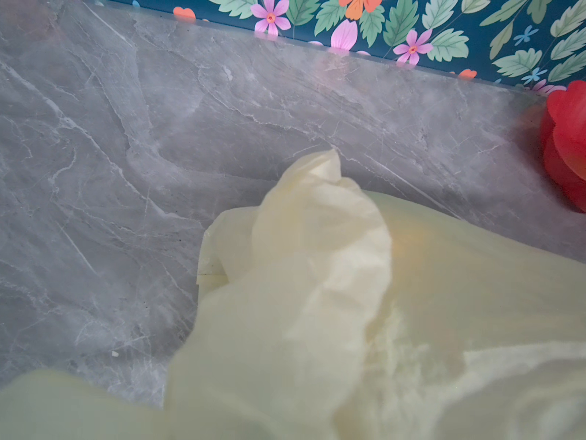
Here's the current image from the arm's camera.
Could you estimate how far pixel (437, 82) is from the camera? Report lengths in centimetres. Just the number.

42.8

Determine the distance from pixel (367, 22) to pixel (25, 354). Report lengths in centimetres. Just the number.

55.4

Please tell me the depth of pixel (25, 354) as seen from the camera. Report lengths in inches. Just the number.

7.3

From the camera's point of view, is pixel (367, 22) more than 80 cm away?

no

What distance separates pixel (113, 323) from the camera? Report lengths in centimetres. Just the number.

20.6

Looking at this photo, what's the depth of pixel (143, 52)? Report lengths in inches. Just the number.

12.3

